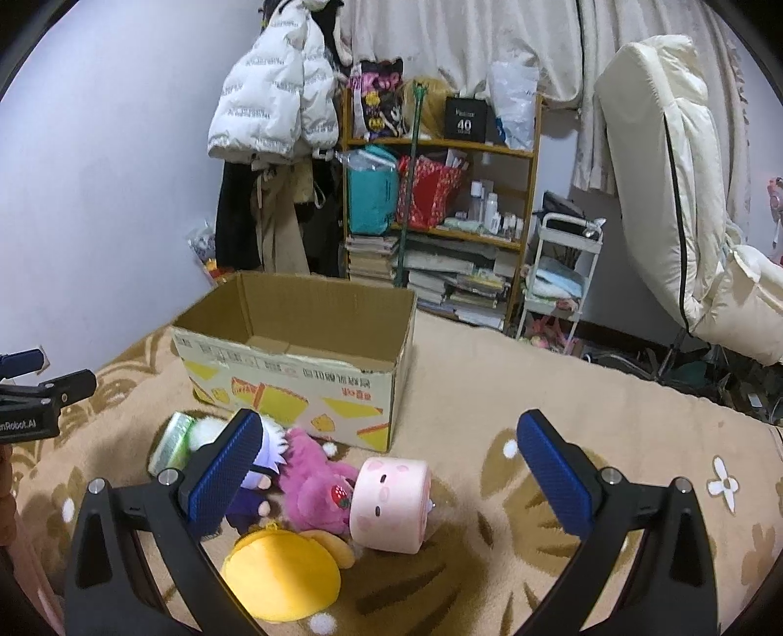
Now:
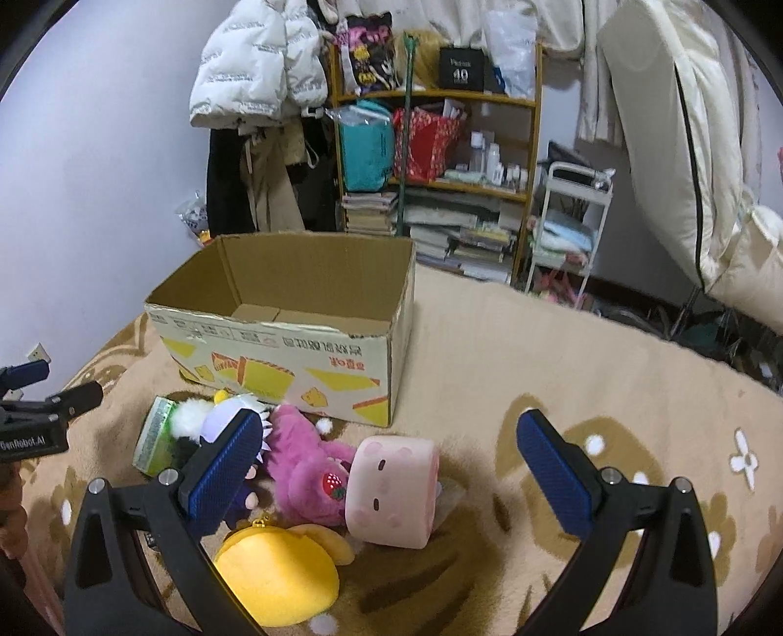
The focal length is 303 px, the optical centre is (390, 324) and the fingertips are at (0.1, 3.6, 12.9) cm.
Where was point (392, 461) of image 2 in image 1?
[392, 476]
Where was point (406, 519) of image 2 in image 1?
[403, 525]
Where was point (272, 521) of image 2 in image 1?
[283, 526]
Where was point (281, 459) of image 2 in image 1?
[292, 473]
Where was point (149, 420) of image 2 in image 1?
[168, 433]
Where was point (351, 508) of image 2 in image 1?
[355, 513]
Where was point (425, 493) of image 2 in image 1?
[419, 504]
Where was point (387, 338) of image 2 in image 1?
[392, 374]
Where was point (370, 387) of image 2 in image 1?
[374, 415]
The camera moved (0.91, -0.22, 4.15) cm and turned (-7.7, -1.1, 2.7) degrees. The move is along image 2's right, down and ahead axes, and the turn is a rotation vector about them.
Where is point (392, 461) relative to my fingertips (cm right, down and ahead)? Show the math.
In image 1: (392, 476)
Lens distortion: too large to triangulate
Depth ≈ 17.5 cm
Right of the camera ≈ 0.1 cm
Down from the camera ≈ 8.5 cm
From the fingertips = (right, down, depth) - fingertips = (0.1, 8.5, 17.5) - (0.1, 3.6, 12.9) = (0.0, 4.9, 4.6) cm
Between the fingers? no
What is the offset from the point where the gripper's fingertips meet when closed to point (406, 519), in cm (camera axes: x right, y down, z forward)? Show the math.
In image 1: (403, 525)
Lens distortion: too large to triangulate
Depth ≈ 15.3 cm
Right of the camera ≈ 1.0 cm
Down from the camera ≈ 11.6 cm
From the fingertips = (right, down, depth) - fingertips = (1.0, 11.6, 15.3) - (0.1, 3.6, 12.9) = (0.9, 8.0, 2.4) cm
Between the fingers? no
